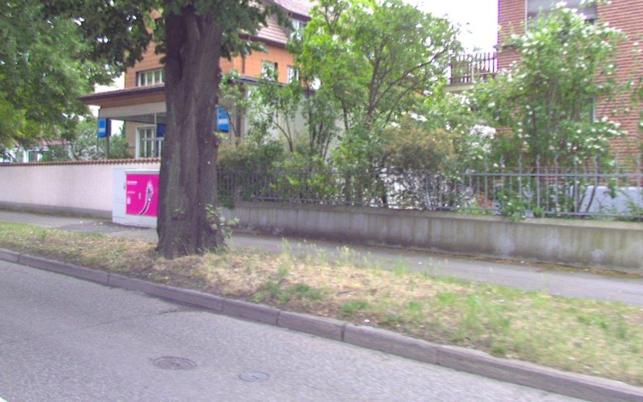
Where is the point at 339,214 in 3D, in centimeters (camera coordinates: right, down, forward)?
(36, 25, 1207)

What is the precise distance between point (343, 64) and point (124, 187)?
23.5 ft

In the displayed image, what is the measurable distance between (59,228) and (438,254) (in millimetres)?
10412

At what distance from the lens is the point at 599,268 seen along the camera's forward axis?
8.99m

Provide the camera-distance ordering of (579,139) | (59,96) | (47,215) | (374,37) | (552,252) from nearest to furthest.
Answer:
(552,252) → (579,139) → (374,37) → (47,215) → (59,96)

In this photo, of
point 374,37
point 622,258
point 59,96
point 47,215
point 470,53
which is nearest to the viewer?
point 622,258

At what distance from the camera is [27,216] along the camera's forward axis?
19361mm

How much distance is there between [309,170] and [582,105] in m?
6.78

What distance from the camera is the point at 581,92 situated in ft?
34.5

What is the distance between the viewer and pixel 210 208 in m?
8.65

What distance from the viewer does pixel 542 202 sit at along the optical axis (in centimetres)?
981

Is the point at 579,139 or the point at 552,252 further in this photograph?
the point at 579,139

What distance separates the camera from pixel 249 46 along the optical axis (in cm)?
1040

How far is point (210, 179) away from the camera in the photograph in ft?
28.5

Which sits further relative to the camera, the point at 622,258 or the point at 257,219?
the point at 257,219

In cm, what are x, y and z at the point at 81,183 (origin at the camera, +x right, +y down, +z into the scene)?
(-790, -56, 1861)

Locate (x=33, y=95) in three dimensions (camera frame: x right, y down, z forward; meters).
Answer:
(-12.59, -4.47, 24.40)

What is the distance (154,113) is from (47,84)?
6923 mm

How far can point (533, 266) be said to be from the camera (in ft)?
30.4

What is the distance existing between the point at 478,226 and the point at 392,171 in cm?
210

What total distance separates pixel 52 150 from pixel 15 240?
30.1 metres

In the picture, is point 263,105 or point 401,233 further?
point 263,105

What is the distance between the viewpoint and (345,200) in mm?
12558
